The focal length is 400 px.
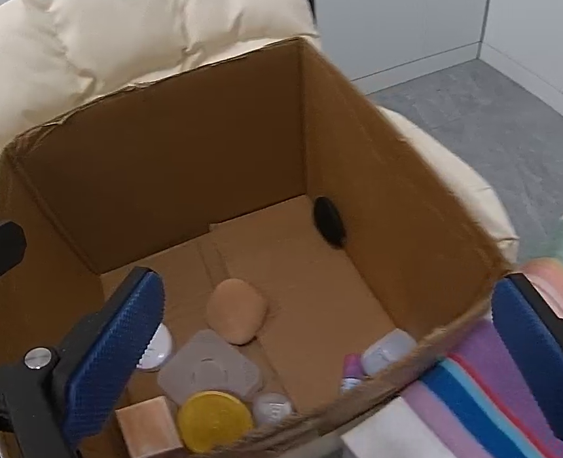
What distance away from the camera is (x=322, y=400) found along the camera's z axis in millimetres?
356

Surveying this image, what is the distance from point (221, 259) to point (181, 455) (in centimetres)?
22.6

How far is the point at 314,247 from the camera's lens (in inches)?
18.15

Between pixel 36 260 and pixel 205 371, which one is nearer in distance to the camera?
pixel 36 260

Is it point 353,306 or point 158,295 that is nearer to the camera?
point 158,295

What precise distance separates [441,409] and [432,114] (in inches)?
43.78

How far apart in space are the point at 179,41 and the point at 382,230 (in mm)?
367

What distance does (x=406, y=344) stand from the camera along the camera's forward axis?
0.371 meters

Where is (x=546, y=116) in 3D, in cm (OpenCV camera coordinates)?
(92.2, -36.1, 114.6)

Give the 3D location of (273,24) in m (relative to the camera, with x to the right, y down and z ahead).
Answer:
(-0.015, -0.262, 0.475)

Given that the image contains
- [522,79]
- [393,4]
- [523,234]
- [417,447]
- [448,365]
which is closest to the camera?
[417,447]

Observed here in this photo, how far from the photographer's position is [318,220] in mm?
461

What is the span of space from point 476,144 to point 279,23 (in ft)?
2.880

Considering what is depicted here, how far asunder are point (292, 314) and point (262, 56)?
0.837 ft

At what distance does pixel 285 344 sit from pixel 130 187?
217 mm

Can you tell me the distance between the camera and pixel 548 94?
115.3 cm

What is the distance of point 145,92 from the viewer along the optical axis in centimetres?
31.4

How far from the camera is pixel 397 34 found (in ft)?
3.833

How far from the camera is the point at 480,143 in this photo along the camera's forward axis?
1.109m

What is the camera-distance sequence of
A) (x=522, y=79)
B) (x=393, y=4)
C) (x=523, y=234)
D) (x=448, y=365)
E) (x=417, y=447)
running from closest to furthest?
(x=417, y=447), (x=448, y=365), (x=523, y=234), (x=393, y=4), (x=522, y=79)

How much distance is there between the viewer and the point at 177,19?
1.545 ft

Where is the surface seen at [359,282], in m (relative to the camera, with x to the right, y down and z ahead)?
(0.083, 0.059, 0.433)

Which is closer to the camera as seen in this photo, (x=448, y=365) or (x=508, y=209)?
(x=448, y=365)
